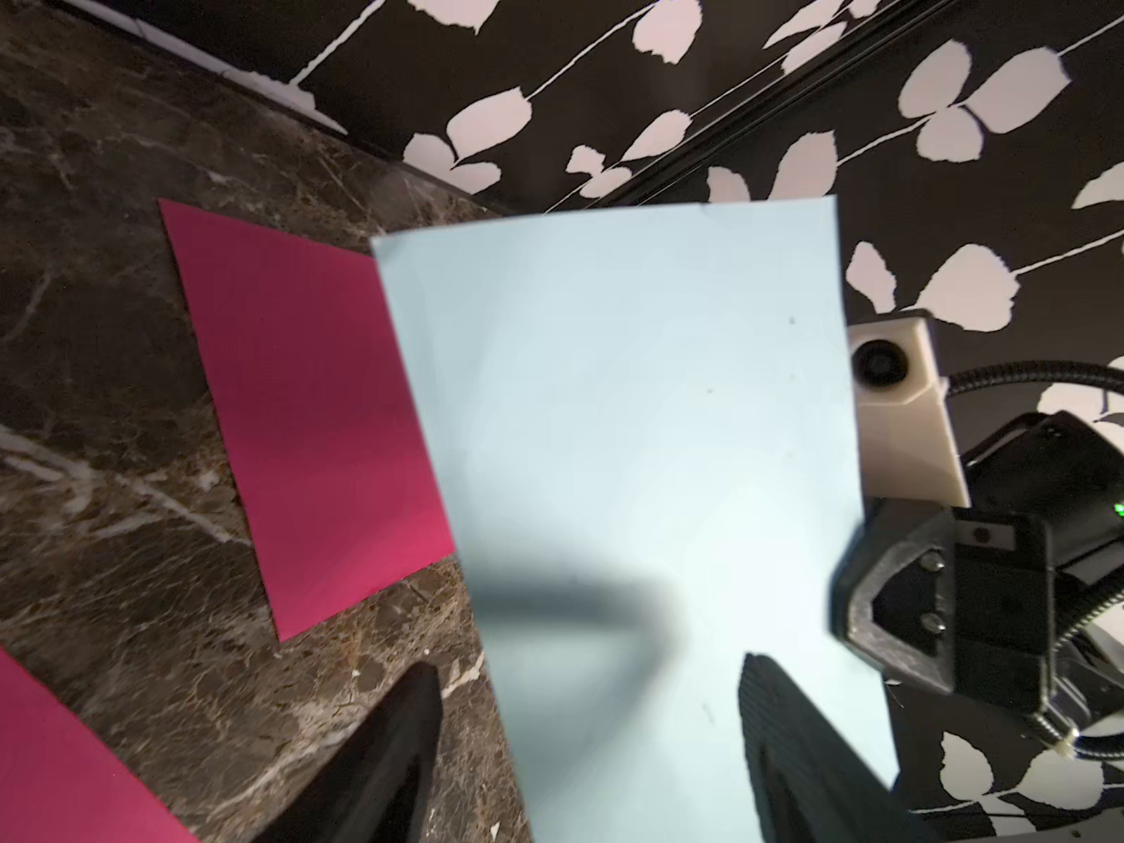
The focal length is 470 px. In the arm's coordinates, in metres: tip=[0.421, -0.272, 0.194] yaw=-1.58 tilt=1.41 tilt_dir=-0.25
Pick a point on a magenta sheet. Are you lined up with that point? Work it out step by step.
Magenta sheet: at (22, 777)
Where the gripper would land if lowered straight down: (568, 680)
Error right in the picture ≈ -0.038 m
Error up in the picture ≈ -0.004 m
Picture right, in the arm's axes = (cos(yaw), sin(yaw)) = (cos(-1.58), sin(-1.58)) = (-0.009, -1.000)
Picture up, in the arm's axes = (-sin(yaw), cos(yaw)) = (1.000, -0.009)
Move = error right × picture right + error up × picture up = -0.038 × (-0.009, -1.000) + (-0.004) × (1.000, -0.009) = (-0.004, 0.038) m
Goal = tip + move = (0.421, -0.272) + (-0.004, 0.038) = (0.417, -0.234) m
Distance to move = √((-0.004)² + 0.038²) = 0.038 m
Lined up (within 0.02 m)? 0.038 ≥ 0.02, so no
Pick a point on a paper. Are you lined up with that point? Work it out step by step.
Paper: at (322, 437)
Where the gripper would land if lowered straight down: (568, 680)
Error right in the picture ≈ -0.008 m
Error up in the picture ≈ 0.147 m
Picture right, in the arm's axes = (cos(yaw), sin(yaw)) = (cos(-1.58), sin(-1.58)) = (-0.009, -1.000)
Picture up, in the arm's axes = (-sin(yaw), cos(yaw)) = (1.000, -0.009)
Move = error right × picture right + error up × picture up = -0.008 × (-0.009, -1.000) + 0.147 × (1.000, -0.009) = (0.147, 0.007) m
Goal = tip + move = (0.421, -0.272) + (0.147, 0.007) = (0.568, -0.265) m
Distance to move = √(0.147² + 0.007²) = 0.147 m
Lined up (within 0.02 m)? 0.147 ≥ 0.02, so no
